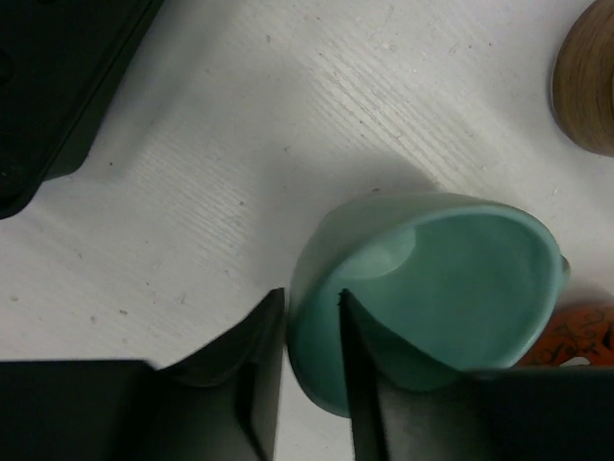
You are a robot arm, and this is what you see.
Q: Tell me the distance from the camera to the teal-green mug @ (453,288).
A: About 159 mm
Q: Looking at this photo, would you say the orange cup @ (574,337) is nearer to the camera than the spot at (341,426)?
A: Yep
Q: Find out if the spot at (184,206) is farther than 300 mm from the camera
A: Nope
